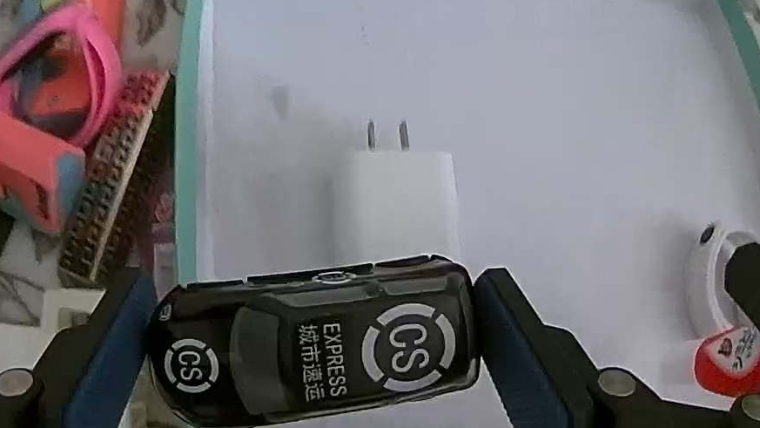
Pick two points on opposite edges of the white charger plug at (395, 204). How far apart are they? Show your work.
Real span ~ 4.3 cm
Opposite edges: (332, 207), (458, 203)
Span in pixels = sqrt((458 - 332)**2 + (207 - 203)**2) = 126 px
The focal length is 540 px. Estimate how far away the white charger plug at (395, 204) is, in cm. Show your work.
Distance = focal length * real span / span in pixels = 540 * 4.3 / 126 = 18.4 cm
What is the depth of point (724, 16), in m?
0.242
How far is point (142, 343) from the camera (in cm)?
9.8
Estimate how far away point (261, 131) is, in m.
0.211
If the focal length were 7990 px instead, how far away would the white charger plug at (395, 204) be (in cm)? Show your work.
Distance = focal length * real span / span in pixels = 7990 * 4.3 / 126 = 272.7 cm
